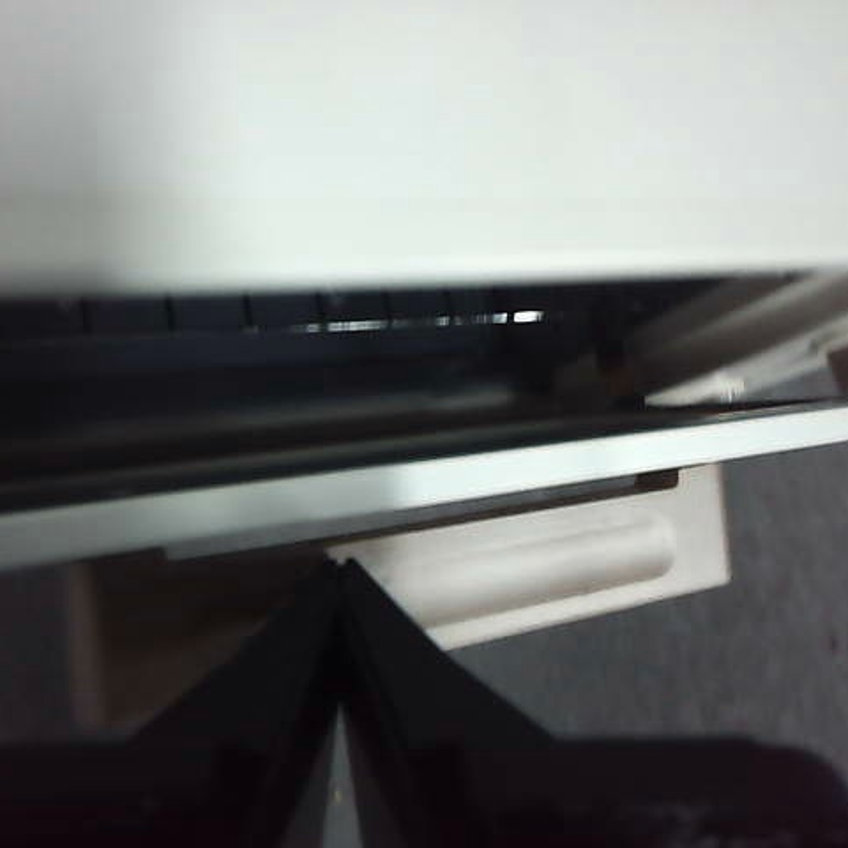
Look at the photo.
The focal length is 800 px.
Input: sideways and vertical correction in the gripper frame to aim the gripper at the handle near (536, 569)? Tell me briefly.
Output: Move 1.7 inches right and 0.9 inches down.
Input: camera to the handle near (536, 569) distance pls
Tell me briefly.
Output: It's roughly 7.0 inches from the lens.
